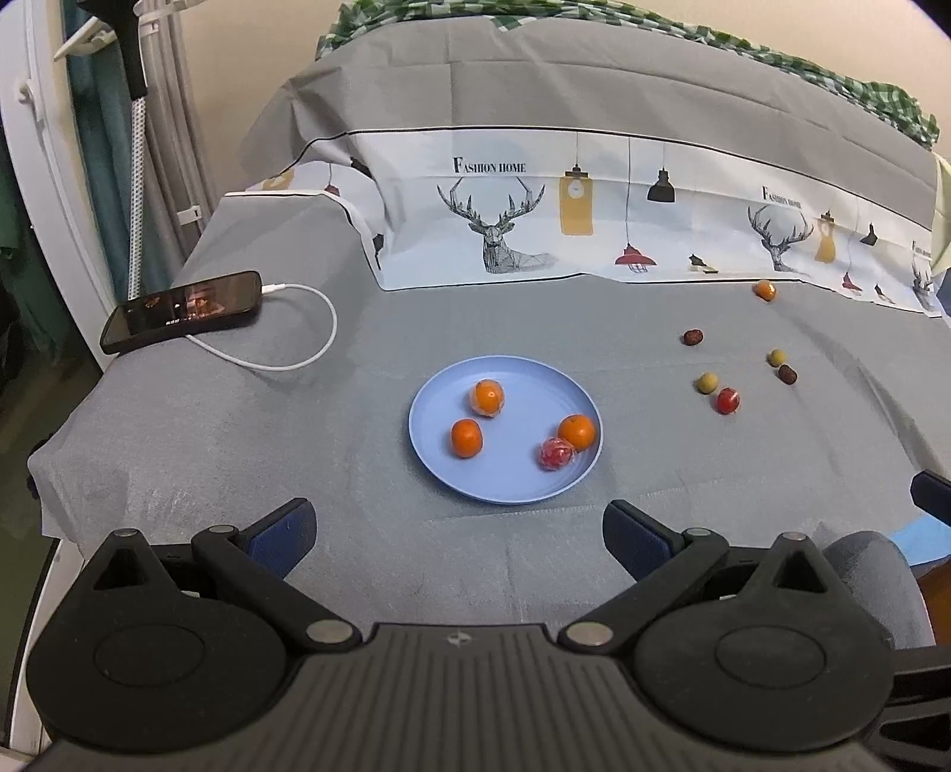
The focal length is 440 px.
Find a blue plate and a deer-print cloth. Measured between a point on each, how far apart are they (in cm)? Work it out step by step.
Blue plate: pixel (506, 481), depth: about 41.9 cm
Deer-print cloth: pixel (595, 220), depth: about 73.4 cm
Difference in the image plane: about 44.8 cm
Depth difference = 73.4 - 41.9 = 31.5 cm
Total distance = sqrt(difference in the image plane^2 + depth difference^2) = sqrt(44.8^2 + 31.5^2) = 54.8 cm
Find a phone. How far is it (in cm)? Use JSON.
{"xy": [182, 309], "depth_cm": 33.4}
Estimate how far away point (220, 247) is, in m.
0.448
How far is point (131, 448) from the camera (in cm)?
24.5
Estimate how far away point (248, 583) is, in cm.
7.0
